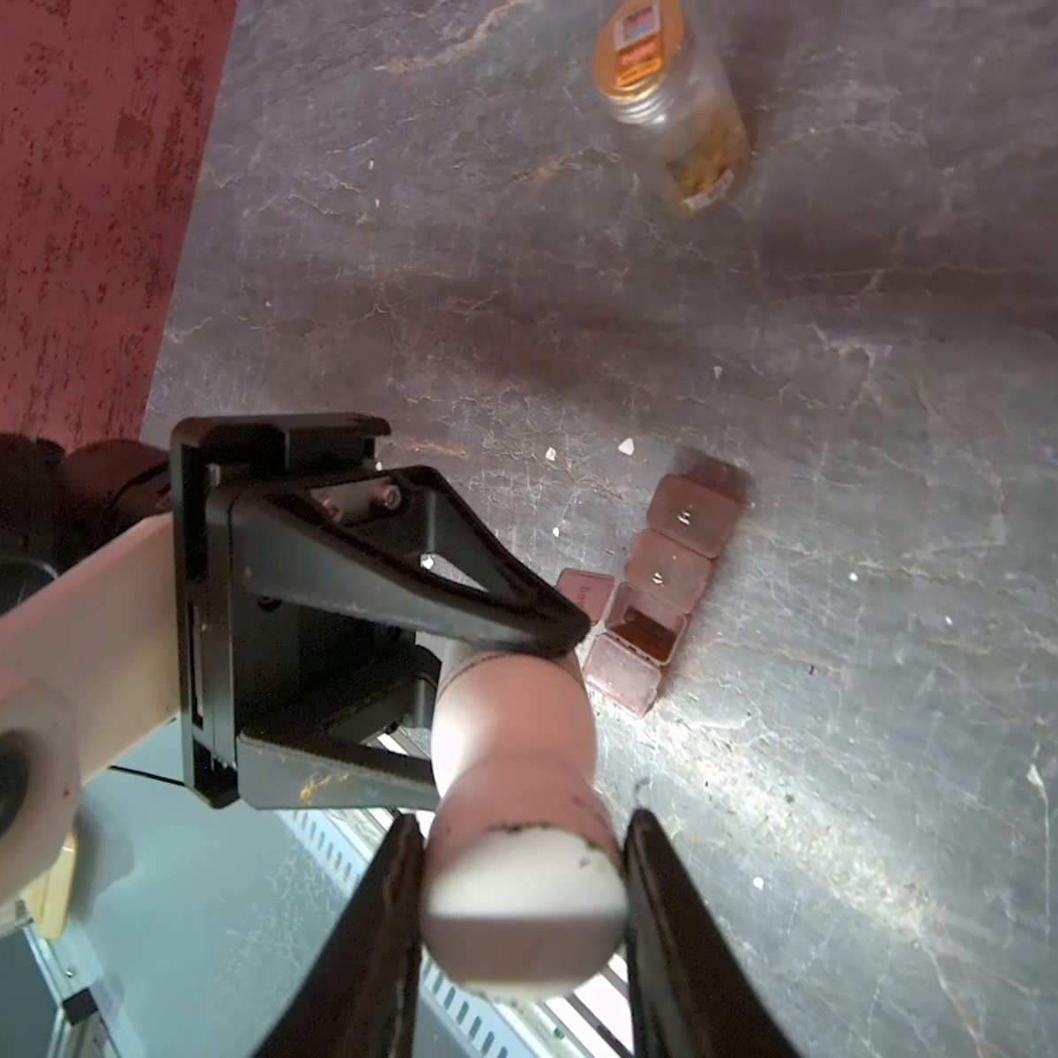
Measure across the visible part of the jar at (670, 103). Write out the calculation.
Physical size ≈ 5.0 cm
Opposite edges: (619, 127), (726, 79)
Size in pixels = √((726 - 619)² + (127 - 79)²) = 117 px
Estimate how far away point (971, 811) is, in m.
0.248
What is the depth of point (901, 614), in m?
0.262
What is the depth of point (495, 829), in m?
0.082
